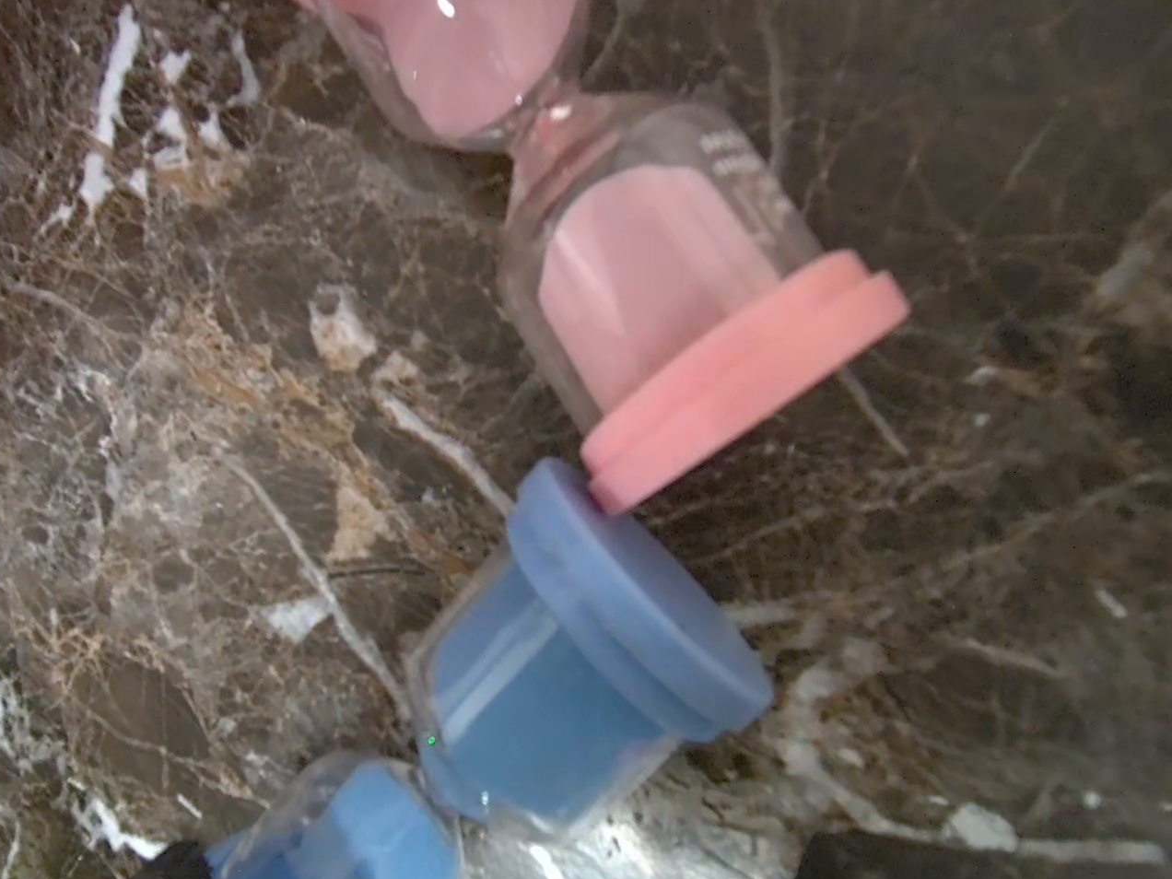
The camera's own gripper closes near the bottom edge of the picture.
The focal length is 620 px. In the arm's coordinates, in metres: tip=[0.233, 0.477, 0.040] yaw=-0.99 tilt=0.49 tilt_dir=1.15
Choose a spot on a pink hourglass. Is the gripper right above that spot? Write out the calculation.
Pink hourglass: pixel (684, 305)
Going straight down, the gripper lands at: (545, 793)
Offset right in the image ≈ 0.024 m
Offset up in the image ≈ 0.076 m
Image right, in the arm's axes = (cos(yaw), sin(yaw)) = (cos(-0.99), sin(-0.99)) = (0.549, -0.836)
Image up, in the arm's axes = (-sin(yaw), cos(yaw)) = (0.836, 0.549)
Move = offset right × image right + offset up × image up = 0.024 × (0.549, -0.836) + 0.076 × (0.836, 0.549) = (0.077, 0.022) m
Goal = tip + move = (0.233, 0.477) + (0.077, 0.022) = (0.310, 0.499) m
Length of the move = √(0.077² + 0.022²) = 0.080 m
Lined up (within 0.02 m)? 0.080 ≥ 0.02, so no
